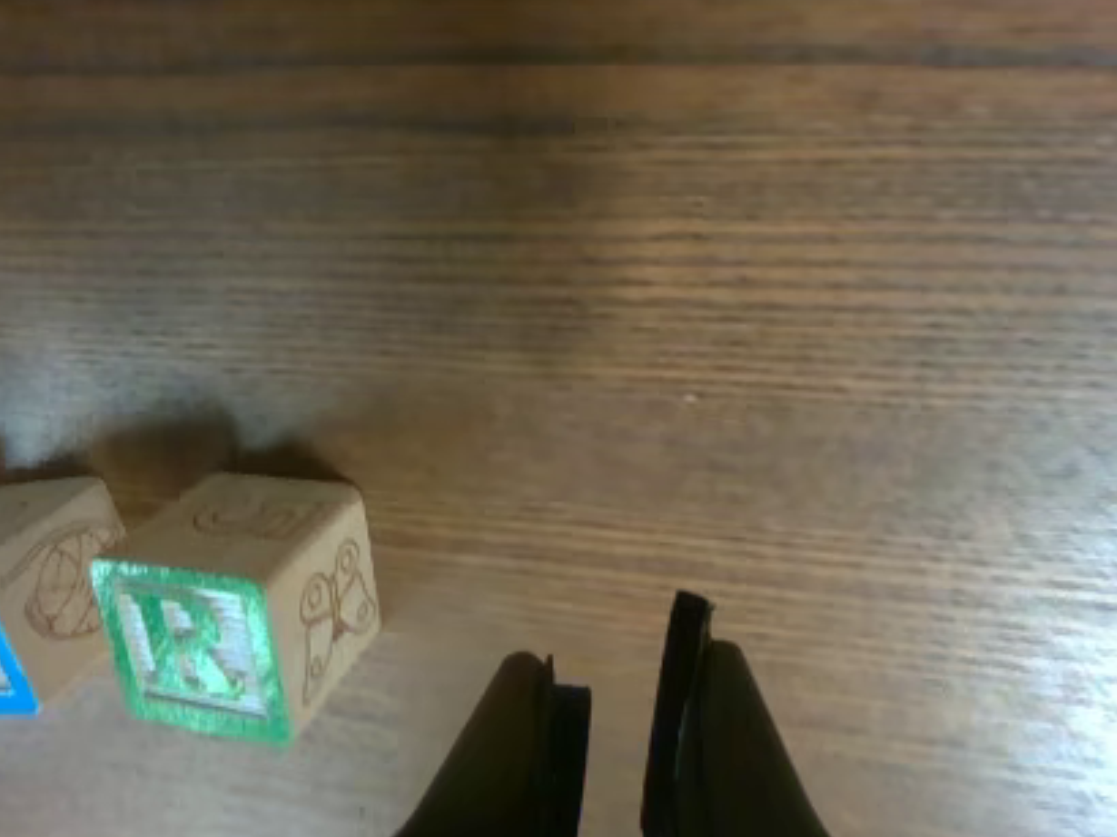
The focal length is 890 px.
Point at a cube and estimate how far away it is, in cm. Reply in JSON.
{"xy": [235, 587], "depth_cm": 12.5}
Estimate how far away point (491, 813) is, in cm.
5.9
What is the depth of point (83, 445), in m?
0.17
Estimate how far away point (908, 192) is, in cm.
11.3
